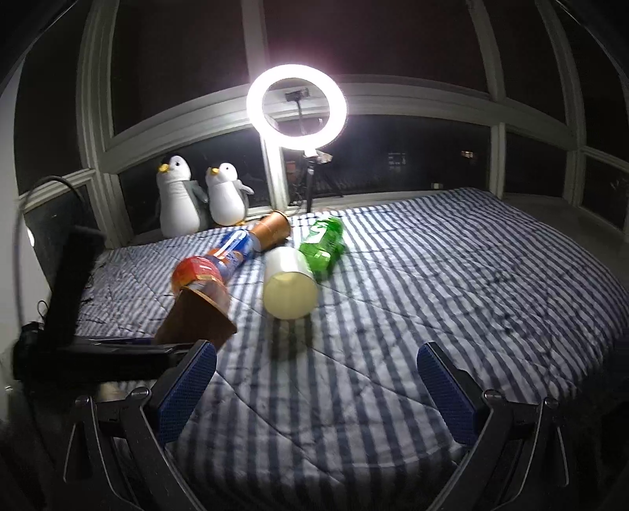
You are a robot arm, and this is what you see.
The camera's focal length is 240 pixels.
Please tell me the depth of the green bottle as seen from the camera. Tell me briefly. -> It's about 41.0 centimeters away.
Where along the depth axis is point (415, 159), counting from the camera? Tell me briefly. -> Somewhere near 76.3 centimeters.
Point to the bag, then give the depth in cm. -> No bag in view, so I can't say.
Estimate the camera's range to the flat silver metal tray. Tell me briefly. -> I can't tell, because I don't see any flat silver metal tray.
